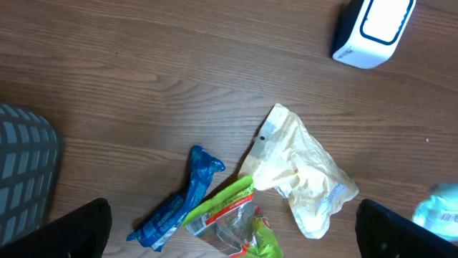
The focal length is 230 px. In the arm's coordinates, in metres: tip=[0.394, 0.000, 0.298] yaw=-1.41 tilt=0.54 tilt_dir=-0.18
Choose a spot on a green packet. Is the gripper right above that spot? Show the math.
Green packet: at (226, 221)
Going straight down, the gripper lands at: (195, 159)
Gap right in the image: about 0.046 m
Gap up in the image: about -0.091 m
Image right, in the arm's axes = (cos(yaw), sin(yaw)) = (cos(-1.41), sin(-1.41)) = (0.160, -0.987)
Image up, in the arm's axes = (-sin(yaw), cos(yaw)) = (0.987, 0.160)
Move = gap right * image right + gap up * image up = 0.046 * (0.160, -0.987) + (-0.091) * (0.987, 0.160) = (-0.082, -0.060) m
New position = tip + move = (0.394, 0.000) + (-0.082, -0.060) = (0.312, -0.060) m
Length of the move = sqrt((-0.082)^2 + (-0.060)^2) = 0.102 m
Lined up (within 0.02 m)? 0.102 >= 0.02, so no
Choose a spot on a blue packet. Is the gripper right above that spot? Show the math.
Blue packet: at (154, 231)
Going straight down, the gripper lands at: (195, 159)
Gap right in the image: about -0.059 m
Gap up in the image: about -0.106 m
Image right, in the arm's axes = (cos(yaw), sin(yaw)) = (cos(-1.41), sin(-1.41)) = (0.160, -0.987)
Image up, in the arm's axes = (-sin(yaw), cos(yaw)) = (0.987, 0.160)
Move = gap right * image right + gap up * image up = -0.059 * (0.160, -0.987) + (-0.106) * (0.987, 0.160) = (-0.114, 0.041) m
New position = tip + move = (0.394, 0.000) + (-0.114, 0.041) = (0.280, 0.041) m
Length of the move = sqrt((-0.114)^2 + 0.041^2) = 0.121 m
Lined up (within 0.02 m)? 0.121 >= 0.02, so no
